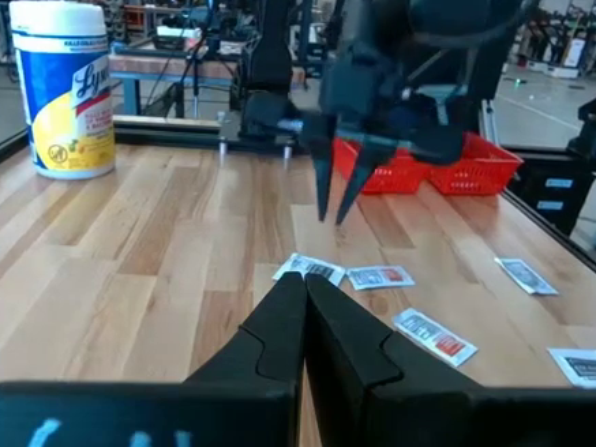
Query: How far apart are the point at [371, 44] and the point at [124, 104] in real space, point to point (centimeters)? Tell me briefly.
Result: I get 160 cm.
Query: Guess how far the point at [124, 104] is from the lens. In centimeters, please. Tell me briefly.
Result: The camera is 172 cm from the point at [124, 104].
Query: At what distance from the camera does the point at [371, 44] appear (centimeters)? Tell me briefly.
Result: 36 cm or so.
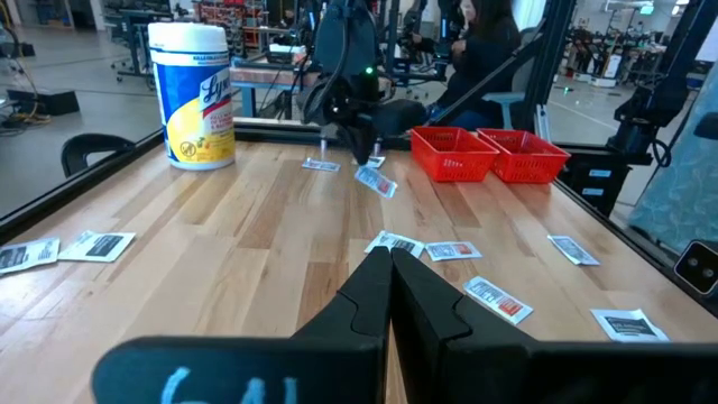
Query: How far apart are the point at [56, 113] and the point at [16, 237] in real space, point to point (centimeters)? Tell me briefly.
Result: I get 391 cm.
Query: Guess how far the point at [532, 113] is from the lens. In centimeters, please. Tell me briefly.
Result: The camera is 73 cm from the point at [532, 113].
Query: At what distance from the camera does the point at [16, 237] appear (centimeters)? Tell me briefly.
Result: 39 cm or so.
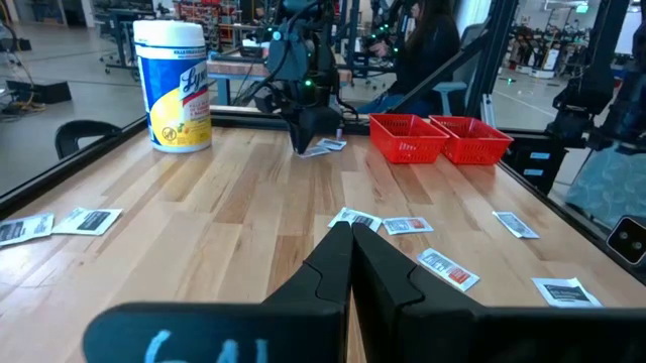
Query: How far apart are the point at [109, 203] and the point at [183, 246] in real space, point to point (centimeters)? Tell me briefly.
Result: I get 15 cm.
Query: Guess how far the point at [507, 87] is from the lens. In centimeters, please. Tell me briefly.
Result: The camera is 416 cm from the point at [507, 87].
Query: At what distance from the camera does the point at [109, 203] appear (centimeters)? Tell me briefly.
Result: 43 cm or so.
